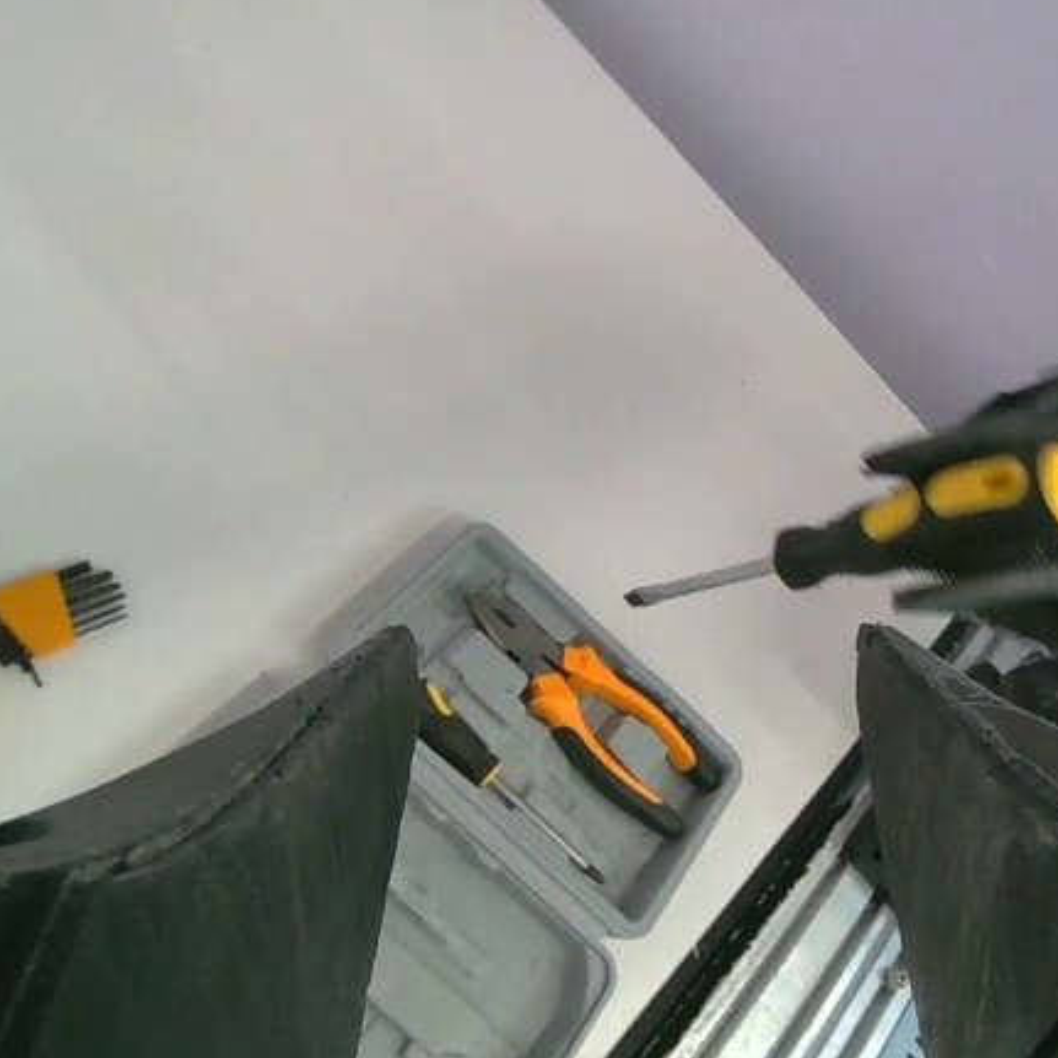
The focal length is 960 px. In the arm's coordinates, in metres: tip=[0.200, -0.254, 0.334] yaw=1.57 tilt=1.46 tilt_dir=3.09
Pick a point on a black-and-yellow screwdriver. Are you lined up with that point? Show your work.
Black-and-yellow screwdriver: pixel (1032, 494)
Where the gripper would land if lowered straight down: (285, 959)
Error right in the picture ≈ 0.089 m
Error up in the picture ≈ 0.051 m
Picture right, in the arm's axes = (cos(yaw), sin(yaw)) = (cos(1.57), sin(1.57)) = (0.001, 1.000)
Picture up, in the arm's axes = (-sin(yaw), cos(yaw)) = (-1.000, 0.001)
Move = error right * picture right + error up * picture up = 0.089 * (0.001, 1.000) + 0.051 * (-1.000, 0.001) = (-0.051, 0.089) m
Goal = tip + move = (0.200, -0.254) + (-0.051, 0.089) = (0.149, -0.165) m
Length of the move = sqrt((-0.051)^2 + 0.089^2) = 0.103 m
Lined up (within 0.02 m)? 0.103 >= 0.02, so no
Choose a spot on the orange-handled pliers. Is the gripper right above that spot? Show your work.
Orange-handled pliers: pixel (563, 671)
Where the gripper would land if lowered straight down: (285, 959)
Error right in the picture ≈ 0.109 m
Error up in the picture ≈ 0.143 m
Picture right, in the arm's axes = (cos(yaw), sin(yaw)) = (cos(1.57), sin(1.57)) = (0.001, 1.000)
Picture up, in the arm's axes = (-sin(yaw), cos(yaw)) = (-1.000, 0.001)
Move = error right * picture right + error up * picture up = 0.109 * (0.001, 1.000) + 0.143 * (-1.000, 0.001) = (-0.143, 0.109) m
Goal = tip + move = (0.200, -0.254) + (-0.143, 0.109) = (0.057, -0.145) m
Length of the move = sqrt((-0.143)^2 + 0.109^2) = 0.180 m
Lined up (within 0.02 m)? 0.180 >= 0.02, so no
